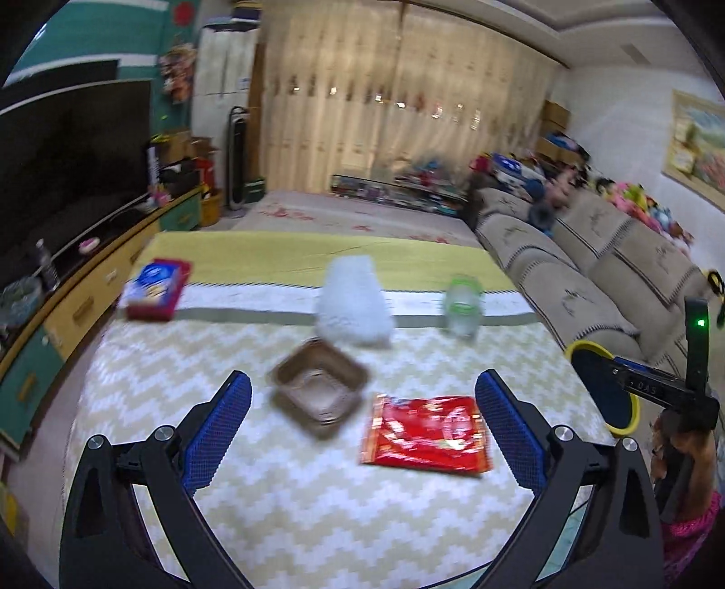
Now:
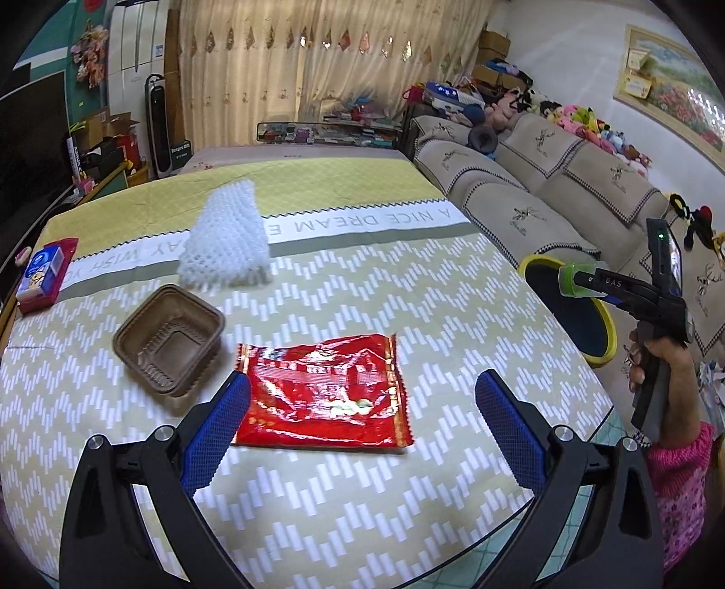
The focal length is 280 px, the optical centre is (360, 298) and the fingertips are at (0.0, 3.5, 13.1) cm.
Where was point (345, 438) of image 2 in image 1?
[444, 464]
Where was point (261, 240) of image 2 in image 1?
[386, 313]
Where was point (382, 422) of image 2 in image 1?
[469, 456]
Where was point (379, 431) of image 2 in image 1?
[467, 461]
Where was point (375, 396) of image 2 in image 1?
[466, 438]
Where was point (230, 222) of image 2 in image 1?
[358, 292]
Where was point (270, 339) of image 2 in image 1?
[395, 391]
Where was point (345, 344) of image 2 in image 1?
[447, 401]
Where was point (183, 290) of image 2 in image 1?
[330, 345]
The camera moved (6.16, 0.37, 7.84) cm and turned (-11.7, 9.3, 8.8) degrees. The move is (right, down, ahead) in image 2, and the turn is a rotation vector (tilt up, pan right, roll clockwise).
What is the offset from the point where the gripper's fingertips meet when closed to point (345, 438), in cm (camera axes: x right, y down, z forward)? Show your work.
In image 1: (444, 464)
Lens distortion: too large to triangulate
Depth by eye: about 14.1 cm
Right of the camera: about -0.8 cm
Down from the camera: about 7.7 cm
From the fingertips = (right, down, depth) - fingertips = (-0.8, 7.7, 14.1) - (0.0, 3.5, 13.1) = (-0.8, 4.2, 1.0) cm
Between the fingers? no
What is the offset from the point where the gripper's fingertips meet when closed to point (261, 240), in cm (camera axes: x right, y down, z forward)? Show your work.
In image 1: (386, 313)
Lens distortion: too large to triangulate
Depth by eye: about 22.2 cm
Right of the camera: about -8.4 cm
Down from the camera: about -4.9 cm
From the fingertips = (right, down, depth) - fingertips = (-8.4, -4.9, 22.2) - (0.0, 3.5, 13.1) = (-8.4, -8.4, 9.1) cm
Between the fingers? no
